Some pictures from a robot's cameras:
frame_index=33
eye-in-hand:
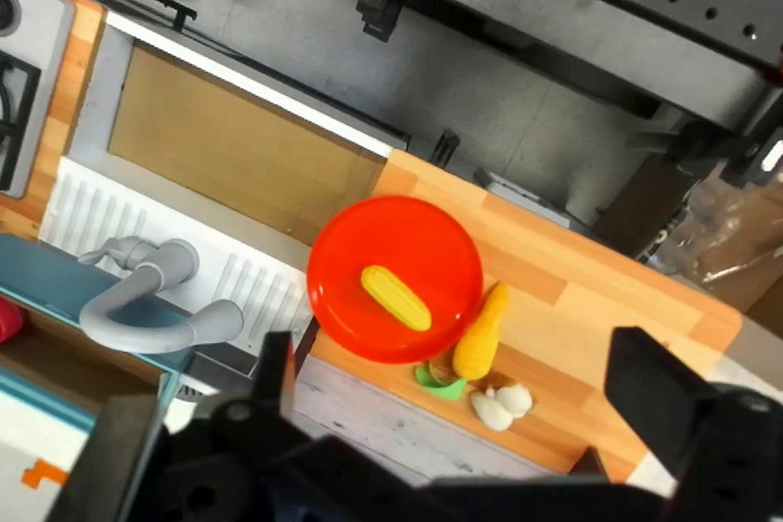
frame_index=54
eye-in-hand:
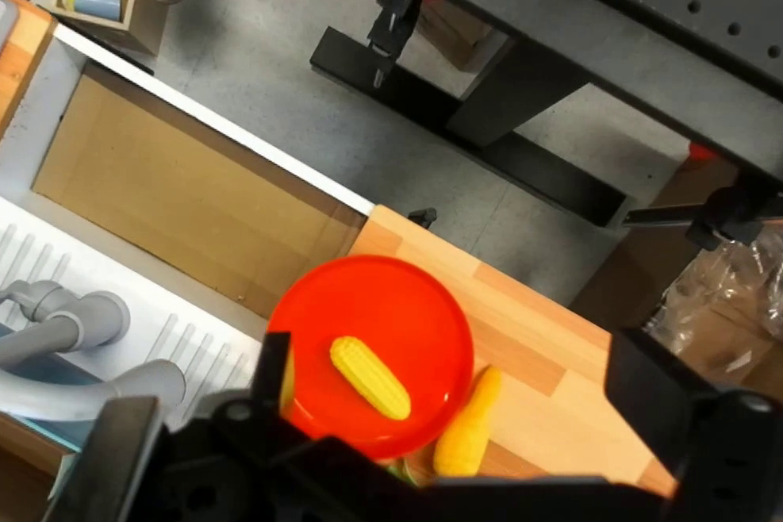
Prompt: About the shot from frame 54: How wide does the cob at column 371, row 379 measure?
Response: To fit around the cob at column 371, row 379, the fingers should spread 3.5 centimeters.

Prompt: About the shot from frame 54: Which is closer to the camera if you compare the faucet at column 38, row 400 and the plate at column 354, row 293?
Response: Comparing how far the faucet at column 38, row 400 and the plate at column 354, row 293 are from the camera, the nearer is the faucet.

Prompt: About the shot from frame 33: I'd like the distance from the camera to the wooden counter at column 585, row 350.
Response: From the look of it, the wooden counter at column 585, row 350 is 63.4 centimeters from the camera.

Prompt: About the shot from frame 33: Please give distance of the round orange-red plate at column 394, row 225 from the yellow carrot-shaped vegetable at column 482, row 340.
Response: Going straight from the round orange-red plate at column 394, row 225 to the yellow carrot-shaped vegetable at column 482, row 340 covers 15.2 centimeters.

